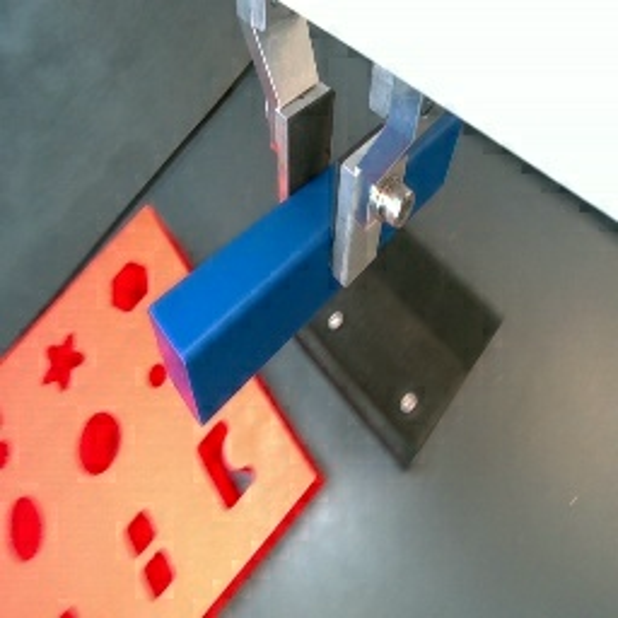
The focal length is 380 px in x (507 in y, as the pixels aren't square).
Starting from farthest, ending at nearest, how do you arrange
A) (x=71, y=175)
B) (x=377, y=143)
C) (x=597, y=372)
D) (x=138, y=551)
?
(x=71, y=175) → (x=597, y=372) → (x=138, y=551) → (x=377, y=143)

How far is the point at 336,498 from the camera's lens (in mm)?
289

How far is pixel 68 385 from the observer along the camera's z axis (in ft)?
0.985

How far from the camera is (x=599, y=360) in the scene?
280mm

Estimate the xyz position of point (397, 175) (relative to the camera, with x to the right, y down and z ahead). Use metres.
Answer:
(0.031, -0.033, 0.122)

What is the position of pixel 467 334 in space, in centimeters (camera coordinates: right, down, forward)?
(12.4, 1.3, 28.3)

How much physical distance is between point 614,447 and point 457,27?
299 mm

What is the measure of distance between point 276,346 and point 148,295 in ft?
0.652

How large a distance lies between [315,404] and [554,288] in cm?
20.4

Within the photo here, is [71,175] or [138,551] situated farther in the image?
[71,175]

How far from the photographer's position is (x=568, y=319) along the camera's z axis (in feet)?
0.958

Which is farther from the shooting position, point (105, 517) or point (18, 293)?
point (18, 293)

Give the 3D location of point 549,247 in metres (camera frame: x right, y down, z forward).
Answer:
(0.204, -0.040, 0.310)

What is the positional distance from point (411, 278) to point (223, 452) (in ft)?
0.585

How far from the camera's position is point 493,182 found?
0.334 m

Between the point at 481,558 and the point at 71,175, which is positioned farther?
the point at 71,175

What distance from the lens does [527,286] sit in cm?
30.4

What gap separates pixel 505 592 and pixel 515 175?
25.2 centimetres

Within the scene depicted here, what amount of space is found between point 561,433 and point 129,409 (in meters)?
0.320

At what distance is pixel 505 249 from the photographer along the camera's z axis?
31.6 centimetres

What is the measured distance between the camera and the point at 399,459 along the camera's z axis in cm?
27.9

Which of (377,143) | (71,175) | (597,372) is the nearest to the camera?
(377,143)

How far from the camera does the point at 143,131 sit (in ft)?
1.265
